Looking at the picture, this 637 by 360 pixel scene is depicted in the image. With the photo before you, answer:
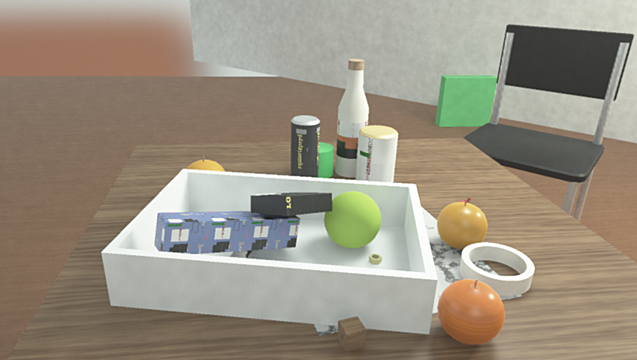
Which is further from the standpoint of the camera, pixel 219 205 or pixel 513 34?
pixel 513 34

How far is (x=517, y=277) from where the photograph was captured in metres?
0.606

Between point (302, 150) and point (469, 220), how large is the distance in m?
0.328

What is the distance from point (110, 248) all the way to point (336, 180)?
349mm

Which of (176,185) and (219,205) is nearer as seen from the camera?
(176,185)

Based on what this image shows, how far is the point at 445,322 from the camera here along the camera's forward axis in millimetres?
513

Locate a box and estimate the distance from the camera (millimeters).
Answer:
(291,203), 604 millimeters

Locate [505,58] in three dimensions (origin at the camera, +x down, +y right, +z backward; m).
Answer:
(-0.475, 0.727, -1.829)

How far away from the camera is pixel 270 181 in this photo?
757 millimetres

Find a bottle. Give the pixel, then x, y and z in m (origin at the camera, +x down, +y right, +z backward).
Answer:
(351, 120), at (-0.116, 0.064, -0.914)

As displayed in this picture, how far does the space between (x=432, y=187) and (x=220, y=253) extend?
1.481 ft

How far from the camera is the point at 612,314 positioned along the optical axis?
582 mm

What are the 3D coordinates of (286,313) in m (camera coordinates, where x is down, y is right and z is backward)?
(0.156, -0.037, -0.547)

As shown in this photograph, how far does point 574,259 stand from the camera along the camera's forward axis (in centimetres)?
69.6

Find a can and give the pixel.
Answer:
[304, 146]

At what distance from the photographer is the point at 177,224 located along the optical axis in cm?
57.0

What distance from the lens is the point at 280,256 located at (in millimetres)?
675

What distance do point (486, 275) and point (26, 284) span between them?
158.2 cm

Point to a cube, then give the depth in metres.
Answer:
(351, 333), 0.503 metres

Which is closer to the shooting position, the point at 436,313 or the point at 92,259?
the point at 436,313

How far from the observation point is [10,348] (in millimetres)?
1328
